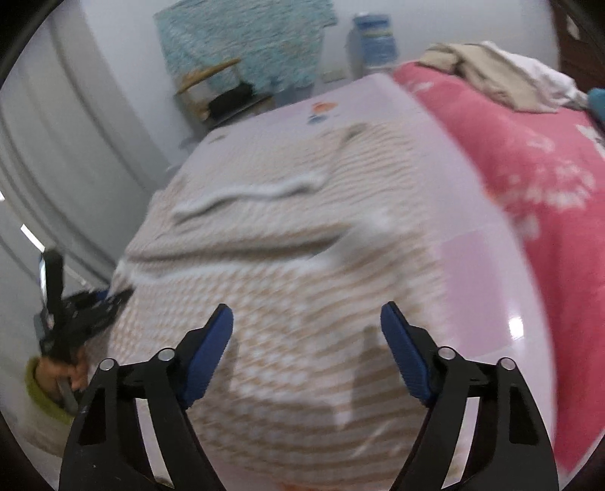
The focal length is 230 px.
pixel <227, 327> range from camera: 106 millimetres
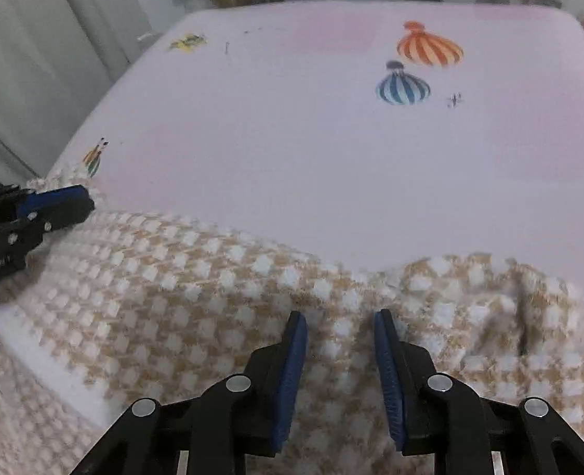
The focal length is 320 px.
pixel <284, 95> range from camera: 241 millimetres
